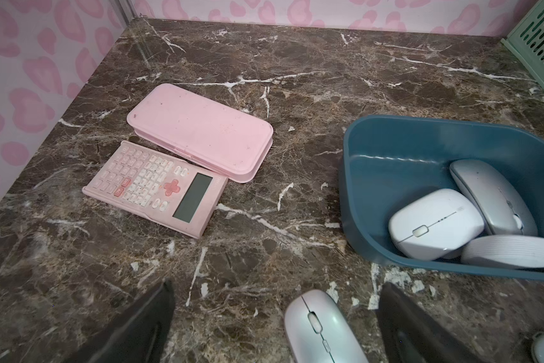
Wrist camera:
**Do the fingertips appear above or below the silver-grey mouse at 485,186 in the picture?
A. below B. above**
A

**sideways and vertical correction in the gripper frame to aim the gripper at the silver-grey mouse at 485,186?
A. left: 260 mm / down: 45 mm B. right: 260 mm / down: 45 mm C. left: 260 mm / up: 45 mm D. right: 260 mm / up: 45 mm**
B

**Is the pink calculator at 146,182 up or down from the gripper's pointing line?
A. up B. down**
B

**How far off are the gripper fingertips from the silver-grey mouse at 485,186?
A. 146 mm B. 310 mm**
B

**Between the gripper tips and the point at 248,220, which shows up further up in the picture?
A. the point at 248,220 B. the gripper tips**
A

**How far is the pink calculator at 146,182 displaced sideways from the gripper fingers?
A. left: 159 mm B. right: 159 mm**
A

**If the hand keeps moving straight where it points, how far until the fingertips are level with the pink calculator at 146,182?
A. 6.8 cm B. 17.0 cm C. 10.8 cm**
B

